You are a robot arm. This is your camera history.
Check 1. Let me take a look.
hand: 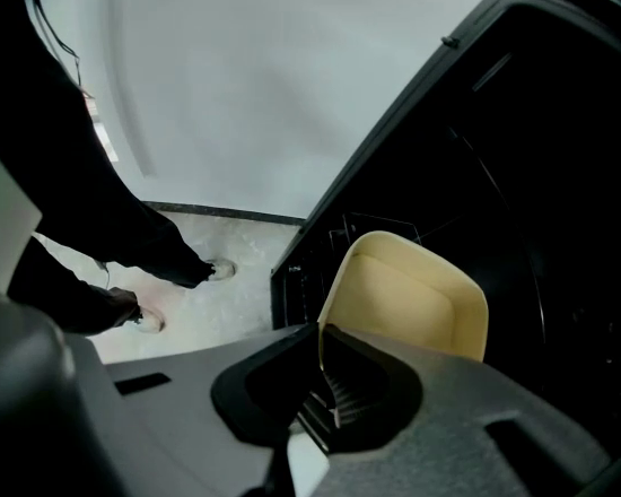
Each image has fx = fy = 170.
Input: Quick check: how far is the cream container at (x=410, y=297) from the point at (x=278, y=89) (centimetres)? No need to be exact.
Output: 55 centimetres
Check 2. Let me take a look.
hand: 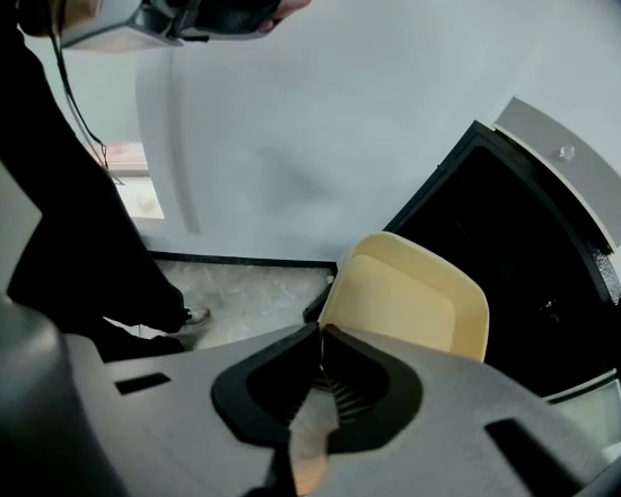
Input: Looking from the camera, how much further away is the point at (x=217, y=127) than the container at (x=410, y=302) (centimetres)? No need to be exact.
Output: 28 centimetres
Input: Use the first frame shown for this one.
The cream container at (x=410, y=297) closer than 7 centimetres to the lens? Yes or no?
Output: no
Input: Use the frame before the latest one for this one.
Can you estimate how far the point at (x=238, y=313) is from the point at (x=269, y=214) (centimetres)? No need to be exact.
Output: 53 centimetres
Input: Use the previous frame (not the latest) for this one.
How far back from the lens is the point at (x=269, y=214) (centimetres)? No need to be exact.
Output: 92 centimetres
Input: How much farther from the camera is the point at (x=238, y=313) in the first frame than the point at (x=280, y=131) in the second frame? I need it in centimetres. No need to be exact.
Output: 26 centimetres
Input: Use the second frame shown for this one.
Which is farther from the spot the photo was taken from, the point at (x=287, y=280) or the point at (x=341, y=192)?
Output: the point at (x=287, y=280)
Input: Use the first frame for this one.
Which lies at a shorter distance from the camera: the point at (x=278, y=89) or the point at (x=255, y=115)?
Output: the point at (x=278, y=89)
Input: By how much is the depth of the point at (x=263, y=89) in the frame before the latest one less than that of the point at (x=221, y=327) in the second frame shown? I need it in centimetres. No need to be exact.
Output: 46 centimetres
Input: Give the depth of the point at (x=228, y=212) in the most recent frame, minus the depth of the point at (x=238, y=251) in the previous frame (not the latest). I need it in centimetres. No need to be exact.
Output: -15 centimetres
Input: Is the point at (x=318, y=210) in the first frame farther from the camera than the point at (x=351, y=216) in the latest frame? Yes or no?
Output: no
